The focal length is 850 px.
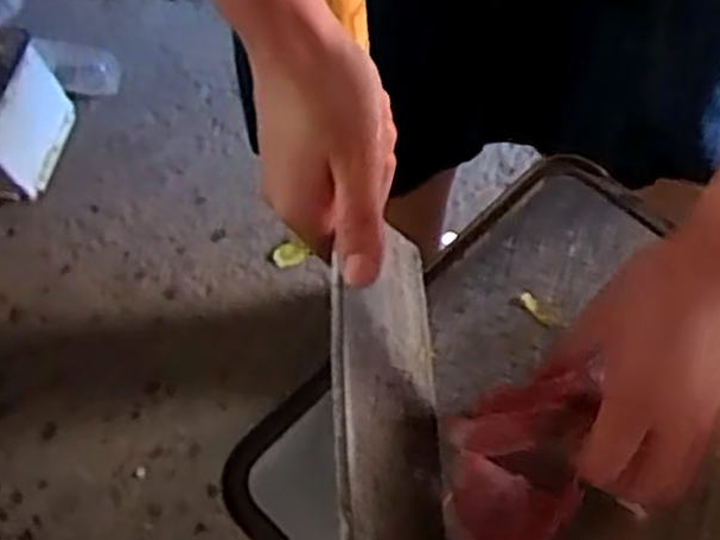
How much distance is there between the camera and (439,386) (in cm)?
47.1

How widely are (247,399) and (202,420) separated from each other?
0.194 feet

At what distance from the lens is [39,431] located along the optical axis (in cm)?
106.0

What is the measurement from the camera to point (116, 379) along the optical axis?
108.2 cm

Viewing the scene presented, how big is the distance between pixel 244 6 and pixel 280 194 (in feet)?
0.27

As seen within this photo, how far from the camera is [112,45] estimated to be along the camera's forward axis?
52.41 inches

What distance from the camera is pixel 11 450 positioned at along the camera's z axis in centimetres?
104.9

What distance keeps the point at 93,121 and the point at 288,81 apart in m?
1.00

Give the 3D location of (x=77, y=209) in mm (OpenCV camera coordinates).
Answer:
(-387, -83, 1213)

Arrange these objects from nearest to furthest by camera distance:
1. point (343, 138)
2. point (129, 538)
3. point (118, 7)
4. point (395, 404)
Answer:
point (343, 138)
point (395, 404)
point (129, 538)
point (118, 7)

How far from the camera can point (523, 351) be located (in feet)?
1.58

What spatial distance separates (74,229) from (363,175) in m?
0.92

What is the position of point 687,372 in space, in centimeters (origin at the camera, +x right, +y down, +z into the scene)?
(14.7, 4.6, 36.9)

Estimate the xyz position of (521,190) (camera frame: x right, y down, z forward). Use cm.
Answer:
(10.2, -5.0, 53.2)

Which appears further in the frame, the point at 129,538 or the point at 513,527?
the point at 129,538

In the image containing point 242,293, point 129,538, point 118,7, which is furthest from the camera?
point 118,7

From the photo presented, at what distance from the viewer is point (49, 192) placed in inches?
48.84

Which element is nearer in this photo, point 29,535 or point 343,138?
point 343,138

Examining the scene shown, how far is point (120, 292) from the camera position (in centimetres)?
114.1

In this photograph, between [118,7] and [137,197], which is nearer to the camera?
[137,197]

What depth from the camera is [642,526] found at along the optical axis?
43.3 cm

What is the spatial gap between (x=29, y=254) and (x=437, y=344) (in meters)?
0.85

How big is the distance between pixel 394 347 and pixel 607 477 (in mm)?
121
